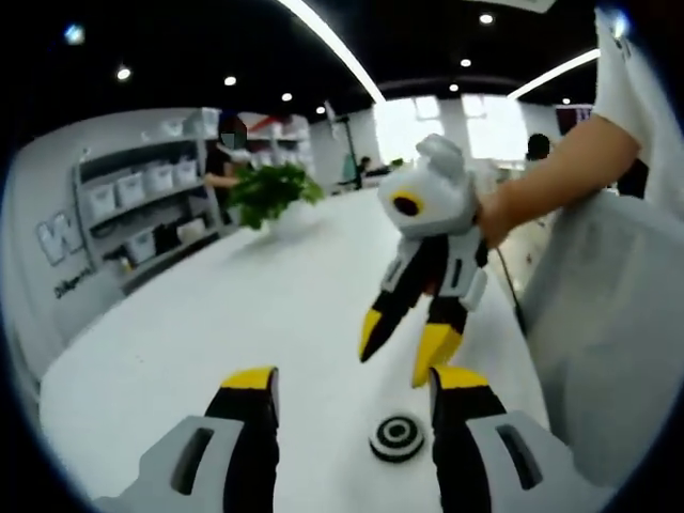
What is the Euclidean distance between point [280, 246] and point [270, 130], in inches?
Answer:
121.3 inches.
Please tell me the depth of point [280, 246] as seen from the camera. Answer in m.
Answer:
0.727 meters.
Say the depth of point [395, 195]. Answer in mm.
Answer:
174 millimeters.
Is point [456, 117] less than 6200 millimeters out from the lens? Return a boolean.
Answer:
True
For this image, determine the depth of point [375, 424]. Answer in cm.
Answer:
14.6 centimeters.
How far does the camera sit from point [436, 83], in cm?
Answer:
338.0 centimeters.
